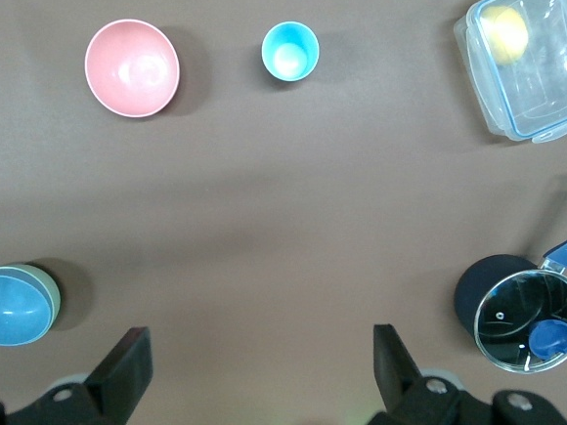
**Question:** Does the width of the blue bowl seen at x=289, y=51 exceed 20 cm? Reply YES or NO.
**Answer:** NO

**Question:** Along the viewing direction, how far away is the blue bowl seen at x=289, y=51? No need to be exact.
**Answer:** I'd estimate 56 cm.

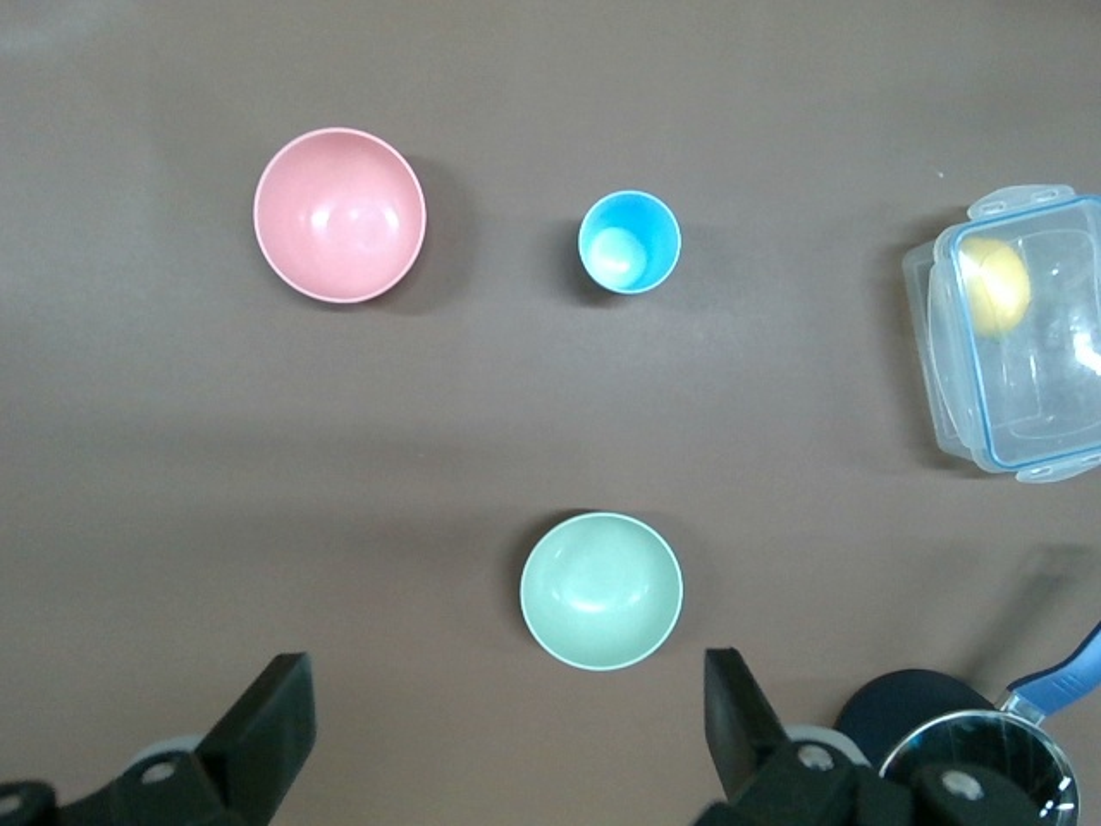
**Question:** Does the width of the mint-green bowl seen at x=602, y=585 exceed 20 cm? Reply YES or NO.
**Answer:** NO

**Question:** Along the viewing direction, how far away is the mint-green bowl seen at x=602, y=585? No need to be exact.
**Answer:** I'd estimate 59 cm.

